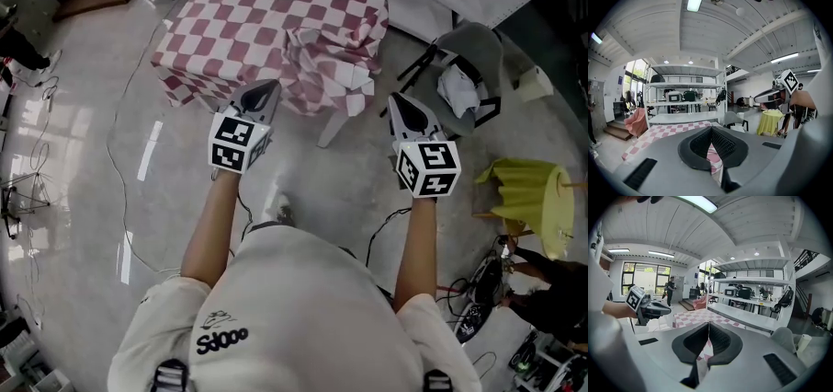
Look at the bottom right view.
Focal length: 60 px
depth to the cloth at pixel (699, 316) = 2.6 feet.
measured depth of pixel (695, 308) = 7.4 feet.
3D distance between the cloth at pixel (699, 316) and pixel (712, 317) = 0.6 feet.
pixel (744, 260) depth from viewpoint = 3.4 feet.
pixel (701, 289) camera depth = 17.6 feet.
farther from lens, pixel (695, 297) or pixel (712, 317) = Pixel (695, 297).
